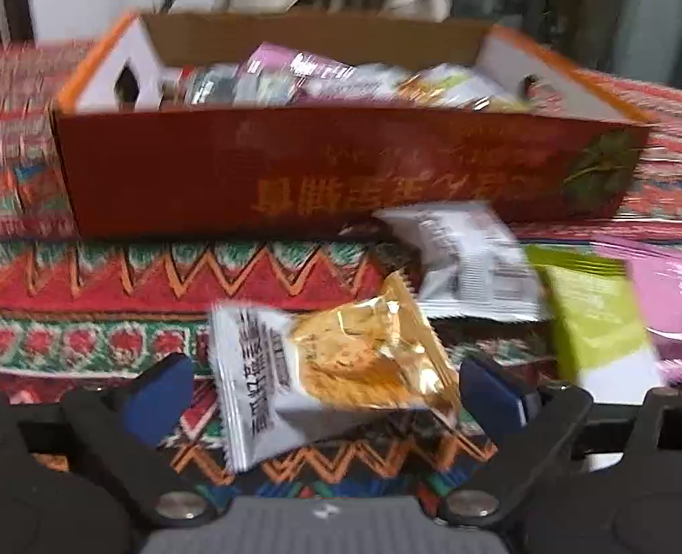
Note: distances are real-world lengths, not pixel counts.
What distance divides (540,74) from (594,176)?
136mm

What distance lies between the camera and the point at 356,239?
0.241 m

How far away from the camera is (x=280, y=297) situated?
0.674ft

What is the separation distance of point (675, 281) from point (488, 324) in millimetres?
106

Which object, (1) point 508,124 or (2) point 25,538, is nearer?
(2) point 25,538

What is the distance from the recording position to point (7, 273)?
0.636 ft

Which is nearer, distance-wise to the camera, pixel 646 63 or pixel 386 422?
pixel 386 422

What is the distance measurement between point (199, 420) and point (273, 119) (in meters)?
0.120

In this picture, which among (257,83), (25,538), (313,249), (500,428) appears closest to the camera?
(25,538)

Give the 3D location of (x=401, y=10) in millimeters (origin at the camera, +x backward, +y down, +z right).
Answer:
(-1085, -645, 151)

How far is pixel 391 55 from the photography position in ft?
1.322

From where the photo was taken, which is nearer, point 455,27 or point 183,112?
point 183,112

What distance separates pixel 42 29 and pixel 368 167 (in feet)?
4.094

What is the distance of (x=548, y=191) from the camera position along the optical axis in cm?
25.7

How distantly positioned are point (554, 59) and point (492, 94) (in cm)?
6.0

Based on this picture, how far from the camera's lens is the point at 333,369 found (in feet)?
0.514

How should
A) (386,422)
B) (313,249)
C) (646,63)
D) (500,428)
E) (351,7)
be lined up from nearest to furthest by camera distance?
(500,428)
(386,422)
(313,249)
(351,7)
(646,63)

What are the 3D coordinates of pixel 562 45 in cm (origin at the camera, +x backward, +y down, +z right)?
(-315.7, -168.3, 166.4)

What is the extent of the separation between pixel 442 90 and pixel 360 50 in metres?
0.090

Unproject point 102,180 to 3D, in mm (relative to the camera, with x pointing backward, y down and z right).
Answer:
(-195, -40, -103)

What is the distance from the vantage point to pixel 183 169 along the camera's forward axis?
0.201 metres

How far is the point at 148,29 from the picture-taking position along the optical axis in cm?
34.3

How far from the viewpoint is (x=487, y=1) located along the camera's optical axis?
7.210ft
